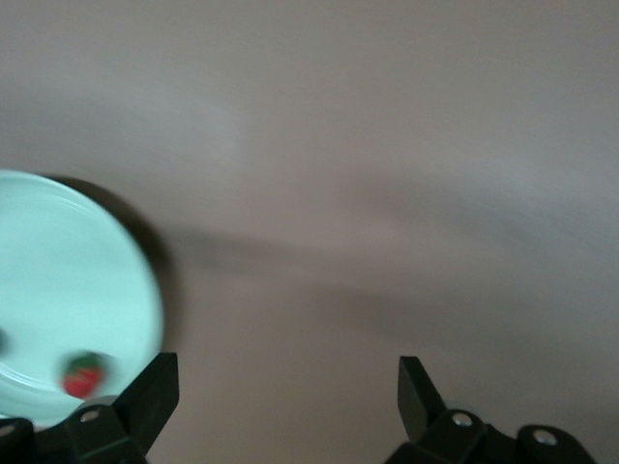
How should the gripper move sideways to line up with the small red strawberry at pixel column 82, row 376: to the left or to the right?
Answer: left
Does the pale mint-green plate at pixel column 78, row 285 need to be pushed right or left to be horizontally centred in the photo?
Answer: right
To head to the pale mint-green plate at pixel column 78, row 285, should the small red strawberry at pixel column 82, row 376 move down or up in the image?
Answer: up
